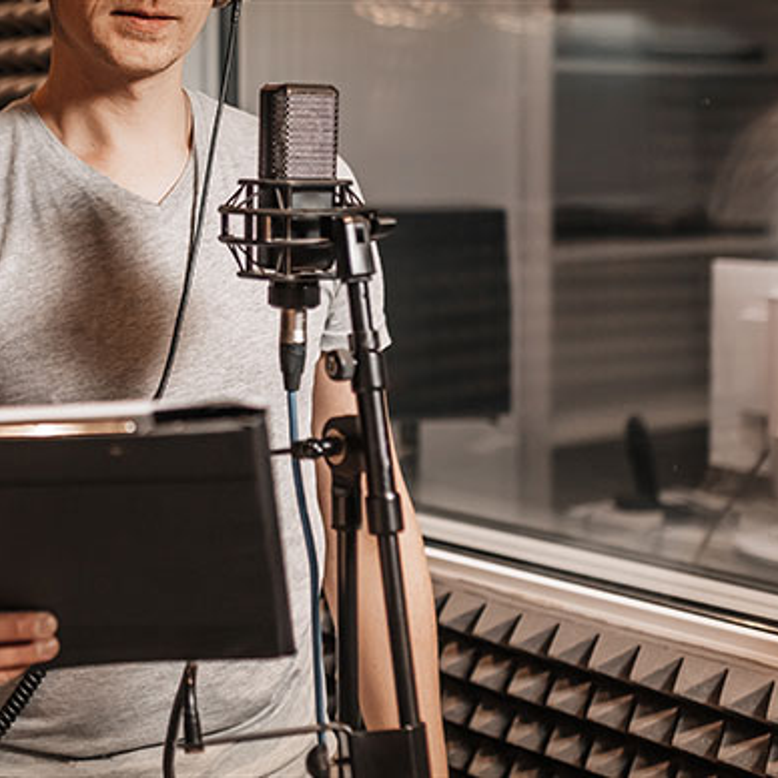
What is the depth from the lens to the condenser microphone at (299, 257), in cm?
110.9
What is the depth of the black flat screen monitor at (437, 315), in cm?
266.8
